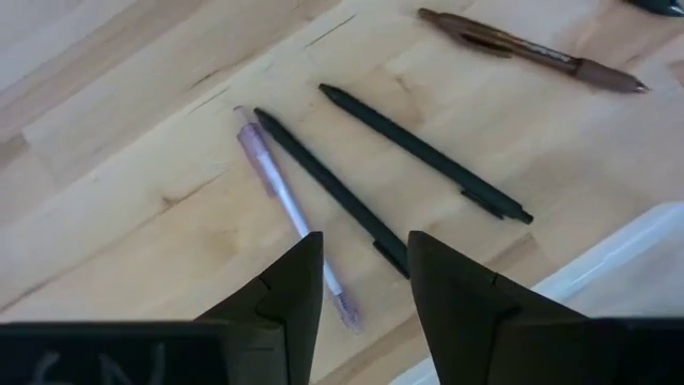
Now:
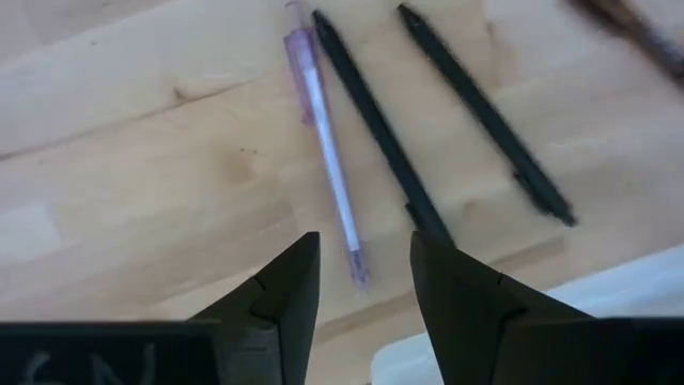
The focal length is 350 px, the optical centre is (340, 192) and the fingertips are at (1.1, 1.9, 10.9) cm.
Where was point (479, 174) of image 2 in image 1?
[432, 199]
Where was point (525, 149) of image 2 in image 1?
[462, 167]
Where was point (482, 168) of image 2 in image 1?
[433, 193]
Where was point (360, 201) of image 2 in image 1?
[332, 249]
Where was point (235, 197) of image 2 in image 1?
[226, 272]
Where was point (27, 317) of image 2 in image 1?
out of view
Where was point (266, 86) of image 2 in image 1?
[233, 175]
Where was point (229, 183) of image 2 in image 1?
[219, 262]
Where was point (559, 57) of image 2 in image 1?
[465, 85]
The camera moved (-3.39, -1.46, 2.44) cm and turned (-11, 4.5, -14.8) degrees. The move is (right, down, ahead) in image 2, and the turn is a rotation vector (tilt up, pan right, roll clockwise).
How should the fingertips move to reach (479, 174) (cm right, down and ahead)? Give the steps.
Match in image 1: (432, 199)
Lens distortion: small
With the camera's turn undone = (432, 199) rotated by (11, -4.5, 14.8) degrees = (408, 152)
Disparity in x = 408 - 479 = -71 px
Pixels from centre = 408 - 340 = 68 px
Depth = (focal length · move right - pixels from centre · move ahead) / disparity = (350 · (-3.39) - 68 · 2.44) / (-71) = (-1186.5 - 165.92) / (-71) = -1352.42 / (-71) = 19.0 cm
Right of the camera = (x - centre x) · depth / focal length = (479 - 340) · 19.0 / 350 = 7.5 cm
Down from the camera = (y - centre y) · depth / focal length = (174 - 192) · 19.0 / 350 = -1.0 cm
Offset = (right, down, depth) - fingertips = (7.5, -1.0, 19.0) - (1.1, 1.9, 10.9) = (6.4, -2.9, 8.1) cm
Would closing now pinch that exact spot? no
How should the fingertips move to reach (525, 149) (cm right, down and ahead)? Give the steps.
Match in image 1: (462, 167)
Lens distortion: small
With the camera's turn undone = (462, 167) rotated by (11, -4.5, 14.8) degrees = (446, 129)
Disparity in x = 446 - 525 = -79 px
Pixels from centre = 446 - 340 = 106 px
Depth = (focal length · move right - pixels from centre · move ahead) / disparity = (350 · (-3.39) - 106 · 2.44) / (-79) = (-1186.5 - 258.64) / (-79) = -1445.14 / (-79) = 18.3 cm
Right of the camera = (x - centre x) · depth / focal length = (525 - 340) · 18.3 / 350 = 9.7 cm
Down from the camera = (y - centre y) · depth / focal length = (149 - 192) · 18.3 / 350 = -2.2 cm
Offset = (right, down, depth) - fingertips = (9.7, -2.2, 18.3) - (1.1, 1.9, 10.9) = (8.6, -4.1, 7.4) cm
Would closing now pinch that exact spot? no
